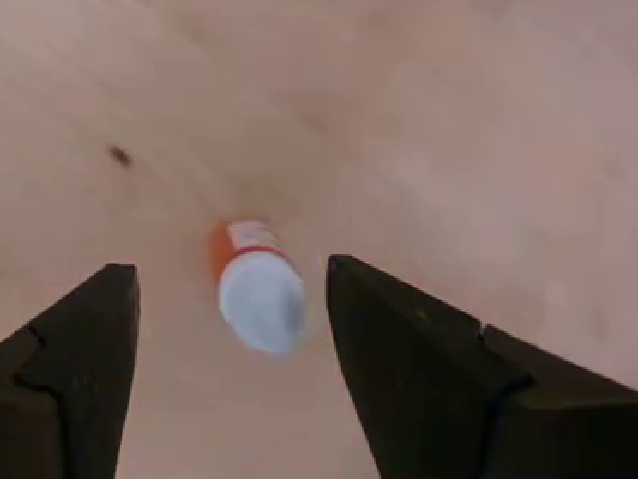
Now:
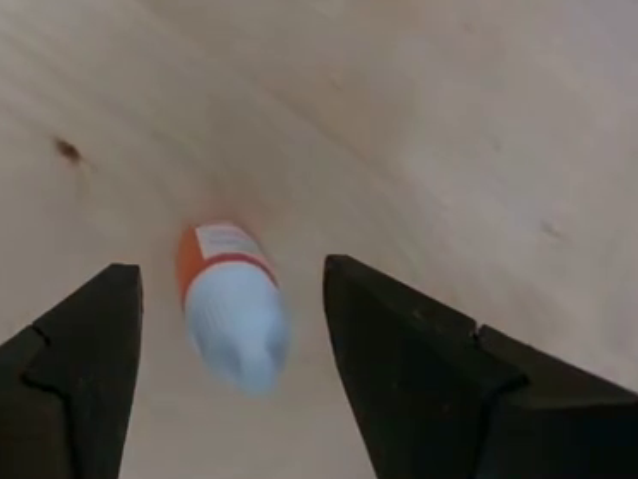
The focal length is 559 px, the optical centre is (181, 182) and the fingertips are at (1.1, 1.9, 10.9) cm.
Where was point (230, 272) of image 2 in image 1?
[257, 260]
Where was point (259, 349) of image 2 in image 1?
[281, 327]
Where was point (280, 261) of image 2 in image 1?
[297, 253]
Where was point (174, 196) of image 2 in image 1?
[208, 197]
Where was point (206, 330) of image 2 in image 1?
[236, 310]
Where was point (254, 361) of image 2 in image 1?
[276, 337]
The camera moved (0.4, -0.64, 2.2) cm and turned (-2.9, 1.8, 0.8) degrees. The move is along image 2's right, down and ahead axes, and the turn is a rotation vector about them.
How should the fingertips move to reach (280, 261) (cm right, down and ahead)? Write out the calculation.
Same point in image 1: (297, 253)
Lens distortion: small
Corrected for the turn = (297, 253) rotated by (2.9, -1.8, -0.8) degrees = (279, 223)
Parallax in y = 223 - 261 = -38 px
Pixels from centre = 223 - 182 = 41 px
Depth = (focal length * move down - pixels from centre * move ahead) / parallax = (559 * (-0.64) - 41 * 2.2) / (-38) = (-357.76 - 90.2) / (-38) = -447.96 / (-38) = 11.8 cm
Right of the camera = (x - centre x) * depth / focal length = (280 - 181) * 11.8 / 559 = 2.1 cm
Down from the camera = (y - centre y) * depth / focal length = (261 - 182) * 11.8 / 559 = 1.7 cm
Offset = (right, down, depth) - fingertips = (2.1, 1.7, 11.8) - (1.1, 1.9, 10.9) = (1.0, -0.2, 0.9) cm
Between the fingers? maybe
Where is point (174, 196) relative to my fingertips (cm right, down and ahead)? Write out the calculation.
Same point in image 1: (208, 197)
Lens distortion: small
Corrected for the turn = (208, 197) rotated by (2.9, -1.8, -0.8) degrees = (190, 168)
Parallax in y = 168 - 196 = -28 px
Pixels from centre = 168 - 182 = -14 px
Depth = (focal length * move down - pixels from centre * move ahead) / parallax = (559 * (-0.64) - (-14) * 2.2) / (-28) = (-357.76 - (-30.8)) / (-28) = -326.96 / (-28) = 11.7 cm
Right of the camera = (x - centre x) * depth / focal length = (174 - 181) * 11.7 / 559 = -0.1 cm
Down from the camera = (y - centre y) * depth / focal length = (196 - 182) * 11.7 / 559 = 0.3 cm
Offset = (right, down, depth) - fingertips = (-0.1, 0.3, 11.7) - (1.1, 1.9, 10.9) = (-1.2, -1.6, 0.8) cm
Between the fingers? maybe
